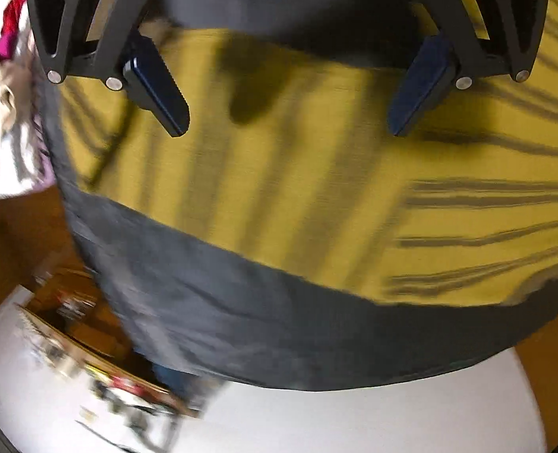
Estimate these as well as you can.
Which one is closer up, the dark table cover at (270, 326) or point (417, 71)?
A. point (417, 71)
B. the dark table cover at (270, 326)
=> A.
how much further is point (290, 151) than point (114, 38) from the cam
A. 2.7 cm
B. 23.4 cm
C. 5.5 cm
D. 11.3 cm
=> D.
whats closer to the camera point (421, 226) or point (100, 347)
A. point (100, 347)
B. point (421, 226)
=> B.
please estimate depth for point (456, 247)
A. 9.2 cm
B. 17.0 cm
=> B.
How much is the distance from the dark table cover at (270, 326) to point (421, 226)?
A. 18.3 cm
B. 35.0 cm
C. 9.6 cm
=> A.
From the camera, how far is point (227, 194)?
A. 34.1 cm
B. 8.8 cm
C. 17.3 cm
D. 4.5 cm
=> C.
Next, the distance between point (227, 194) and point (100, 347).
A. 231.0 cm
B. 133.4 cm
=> B.
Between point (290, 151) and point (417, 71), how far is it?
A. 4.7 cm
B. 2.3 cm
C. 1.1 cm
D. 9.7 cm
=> D.
